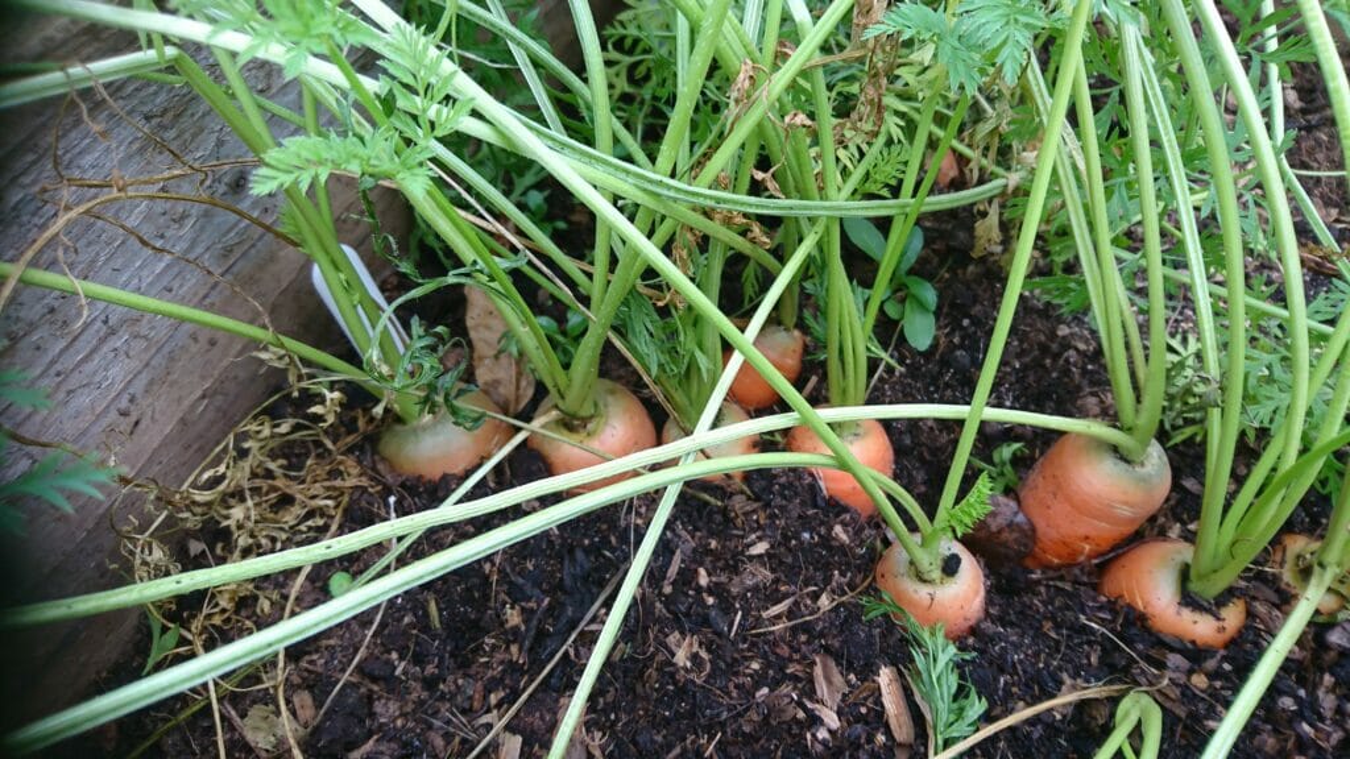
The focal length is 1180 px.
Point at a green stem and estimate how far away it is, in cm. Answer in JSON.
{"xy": [502, 501], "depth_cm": 26.6}
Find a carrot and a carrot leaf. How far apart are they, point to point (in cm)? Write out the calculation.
Carrot: at (1089, 498), depth ~ 35.5 cm
Carrot leaf: at (935, 675), depth ~ 32.3 cm
Gap in the image plane ~ 7.0 cm
Depth gap = 35.5 - 32.3 = 3.2 cm
Straight-line distance = sqrt(gap in the image plane**2 + depth gap**2) = sqrt(7.0**2 + 3.2**2) = 7.7 cm
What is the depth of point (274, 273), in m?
0.363
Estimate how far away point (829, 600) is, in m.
0.353
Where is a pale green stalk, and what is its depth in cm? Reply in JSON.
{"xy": [1150, 239], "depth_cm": 31.8}
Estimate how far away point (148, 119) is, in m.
0.317
